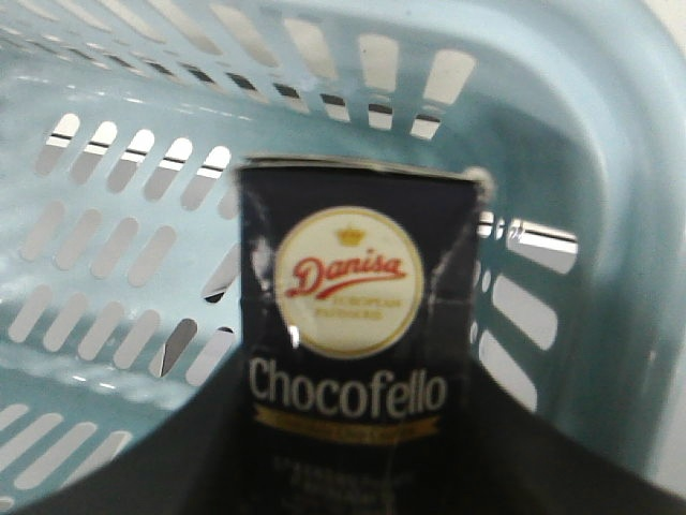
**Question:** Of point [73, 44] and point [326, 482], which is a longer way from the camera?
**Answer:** Point [73, 44] is the more distant one.

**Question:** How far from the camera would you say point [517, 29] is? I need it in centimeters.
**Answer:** Its depth is about 8.6 centimetres.

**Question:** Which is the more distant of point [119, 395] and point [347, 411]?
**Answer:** Point [119, 395] sits farther back.

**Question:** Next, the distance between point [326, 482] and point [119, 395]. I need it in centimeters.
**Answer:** I get 20.6 centimetres.

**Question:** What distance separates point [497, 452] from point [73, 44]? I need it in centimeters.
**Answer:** roughly 20.2 centimetres

